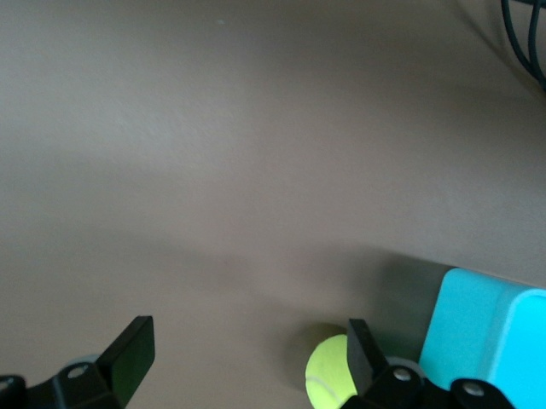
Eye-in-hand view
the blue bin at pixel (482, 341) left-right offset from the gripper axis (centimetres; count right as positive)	14.5
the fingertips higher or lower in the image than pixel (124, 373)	higher
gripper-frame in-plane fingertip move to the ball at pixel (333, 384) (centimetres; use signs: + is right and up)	5.5, -8.1
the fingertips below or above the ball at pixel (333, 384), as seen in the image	above
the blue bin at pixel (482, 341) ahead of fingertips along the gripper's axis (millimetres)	43
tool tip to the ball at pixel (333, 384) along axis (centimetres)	6.9
